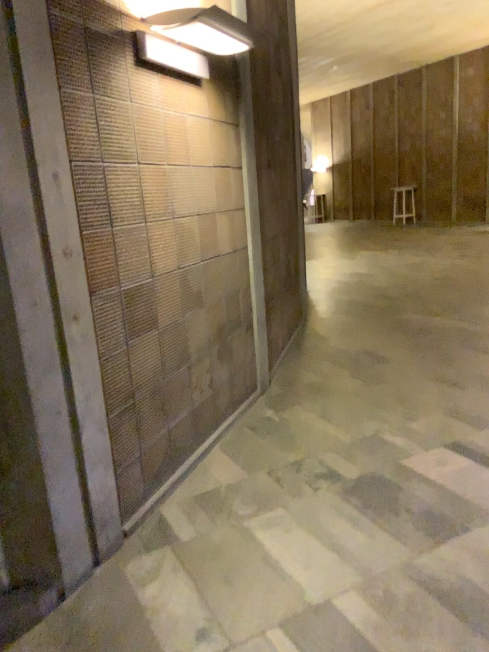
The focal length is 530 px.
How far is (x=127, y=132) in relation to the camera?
2.26 m

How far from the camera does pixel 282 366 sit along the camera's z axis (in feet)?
14.6

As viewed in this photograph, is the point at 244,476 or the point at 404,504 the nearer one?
the point at 404,504

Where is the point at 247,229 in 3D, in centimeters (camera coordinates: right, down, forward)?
(2, -60, 355)

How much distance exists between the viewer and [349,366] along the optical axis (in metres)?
4.34

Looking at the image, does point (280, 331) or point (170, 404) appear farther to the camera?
point (280, 331)

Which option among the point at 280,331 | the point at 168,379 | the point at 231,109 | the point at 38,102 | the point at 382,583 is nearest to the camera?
the point at 38,102

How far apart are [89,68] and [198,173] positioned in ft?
3.12

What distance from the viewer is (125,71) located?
223 centimetres

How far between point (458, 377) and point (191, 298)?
7.35 ft

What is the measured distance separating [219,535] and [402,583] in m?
0.77

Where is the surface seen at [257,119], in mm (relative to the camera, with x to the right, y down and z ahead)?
(106, -1518, 4066)

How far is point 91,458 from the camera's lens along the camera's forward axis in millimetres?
2070

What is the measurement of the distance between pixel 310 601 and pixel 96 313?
1.33m

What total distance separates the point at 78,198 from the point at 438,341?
3.70 m

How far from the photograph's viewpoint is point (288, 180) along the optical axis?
4934 mm

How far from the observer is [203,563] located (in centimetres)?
212

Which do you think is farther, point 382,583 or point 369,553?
point 369,553

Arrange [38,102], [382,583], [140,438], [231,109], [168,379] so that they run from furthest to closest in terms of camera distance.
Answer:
[231,109], [168,379], [140,438], [382,583], [38,102]

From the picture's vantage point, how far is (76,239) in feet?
6.47

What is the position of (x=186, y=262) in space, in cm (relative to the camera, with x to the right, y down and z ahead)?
(-30, -29, 277)

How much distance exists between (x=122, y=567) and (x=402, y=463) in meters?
1.49

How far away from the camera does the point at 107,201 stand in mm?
2154
